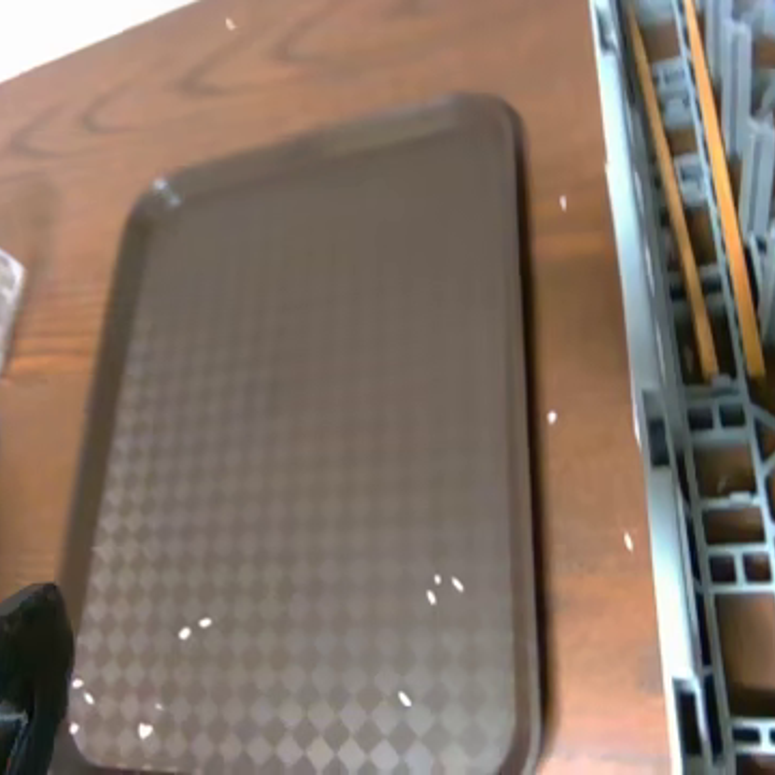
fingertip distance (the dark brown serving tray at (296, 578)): 304 millimeters
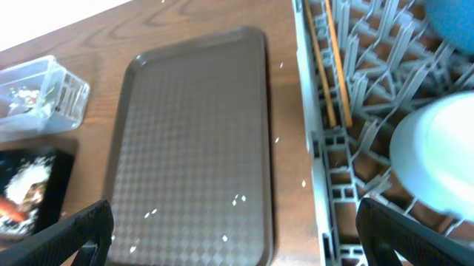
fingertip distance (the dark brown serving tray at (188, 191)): 295 millimeters
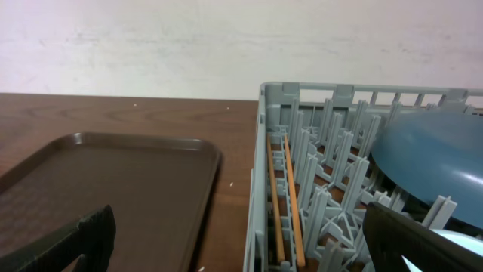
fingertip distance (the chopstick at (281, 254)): 170 millimeters
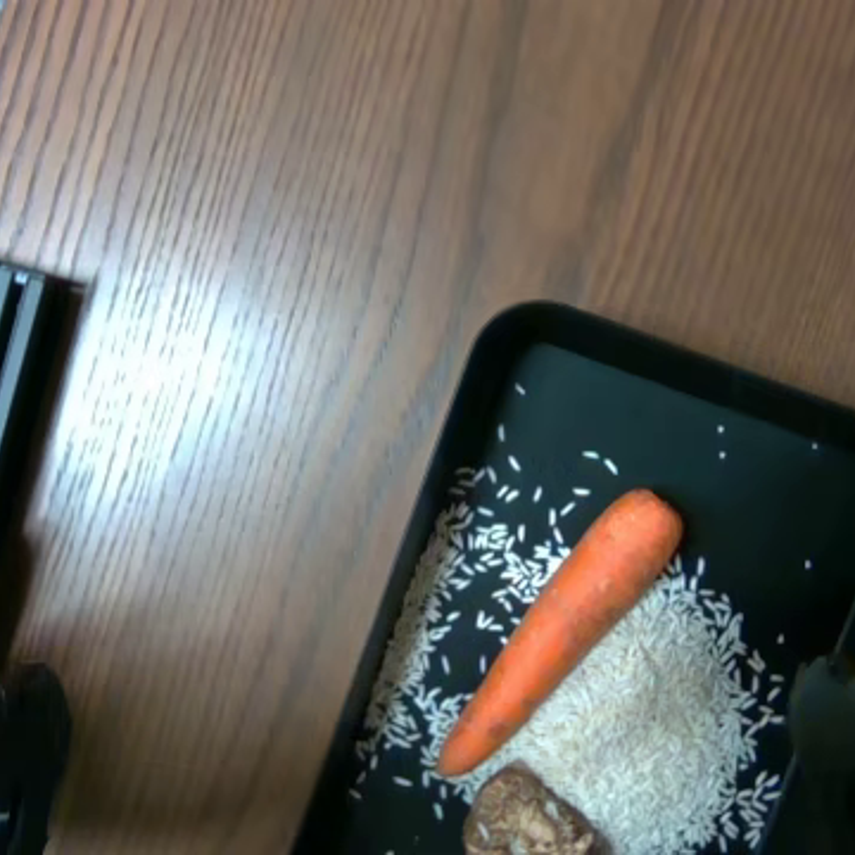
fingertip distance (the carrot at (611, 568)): 194 millimeters
